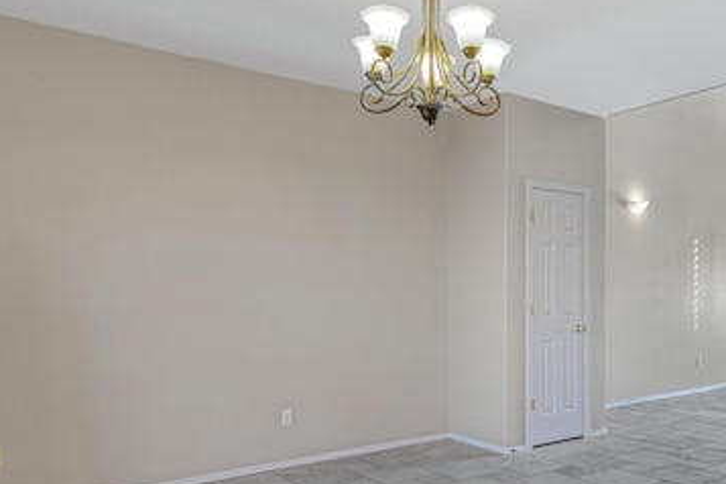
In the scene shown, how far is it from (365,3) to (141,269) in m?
2.13

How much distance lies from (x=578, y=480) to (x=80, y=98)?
391cm

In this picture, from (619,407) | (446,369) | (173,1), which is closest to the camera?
(173,1)

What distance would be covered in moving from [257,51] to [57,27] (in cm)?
111

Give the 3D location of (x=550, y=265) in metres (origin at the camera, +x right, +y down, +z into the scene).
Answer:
(1.52, 0.19, 5.26)

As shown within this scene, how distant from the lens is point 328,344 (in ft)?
16.5

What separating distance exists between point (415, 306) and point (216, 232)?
1686mm

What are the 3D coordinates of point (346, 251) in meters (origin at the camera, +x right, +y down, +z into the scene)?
(-0.10, 0.08, 5.15)

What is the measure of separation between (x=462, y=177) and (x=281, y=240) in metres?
1.62

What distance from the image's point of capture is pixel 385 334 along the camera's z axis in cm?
528

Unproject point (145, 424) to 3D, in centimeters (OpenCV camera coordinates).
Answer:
(-134, 116, 439)

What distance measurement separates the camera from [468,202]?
5444 mm

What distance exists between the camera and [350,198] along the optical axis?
17.0ft

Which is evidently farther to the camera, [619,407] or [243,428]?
[619,407]

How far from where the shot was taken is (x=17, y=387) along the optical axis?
4072 millimetres

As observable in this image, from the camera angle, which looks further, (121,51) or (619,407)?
(619,407)

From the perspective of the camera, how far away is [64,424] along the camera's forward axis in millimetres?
4170

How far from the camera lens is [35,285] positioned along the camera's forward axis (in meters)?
4.16

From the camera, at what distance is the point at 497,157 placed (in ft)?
17.0

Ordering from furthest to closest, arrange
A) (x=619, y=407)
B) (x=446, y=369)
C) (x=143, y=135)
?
(x=619, y=407), (x=446, y=369), (x=143, y=135)

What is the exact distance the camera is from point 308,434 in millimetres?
4915

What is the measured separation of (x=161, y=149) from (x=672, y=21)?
10.5 ft

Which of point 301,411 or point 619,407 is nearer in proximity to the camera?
point 301,411
